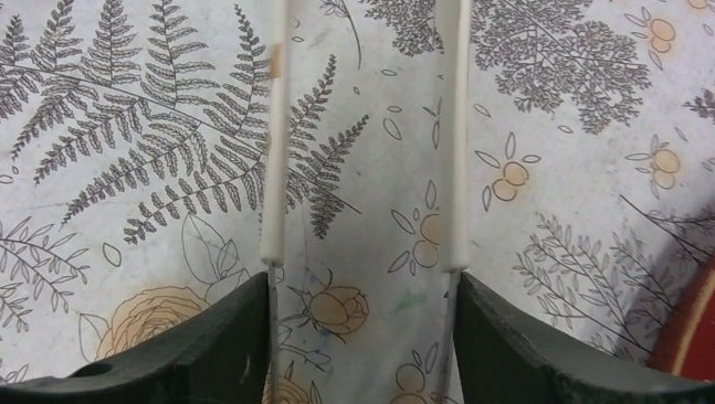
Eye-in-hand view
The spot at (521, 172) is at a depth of 17.5cm.
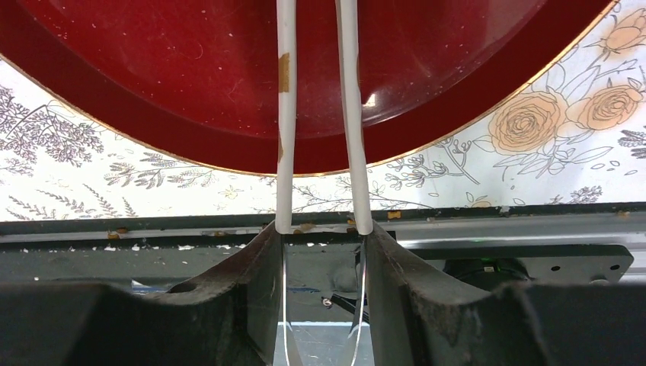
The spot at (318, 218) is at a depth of 25.5cm.
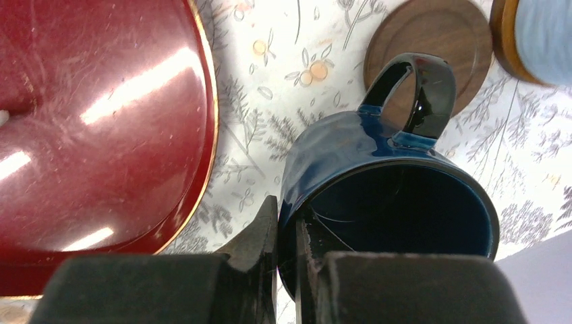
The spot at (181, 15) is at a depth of 16.9cm.
